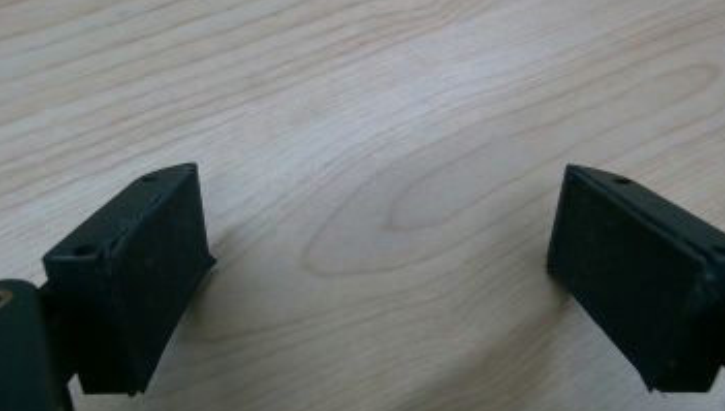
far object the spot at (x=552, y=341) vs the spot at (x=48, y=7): The spot at (x=48, y=7)
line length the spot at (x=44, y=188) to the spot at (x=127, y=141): 22 millimetres
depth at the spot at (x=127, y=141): 112 millimetres
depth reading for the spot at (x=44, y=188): 106 millimetres
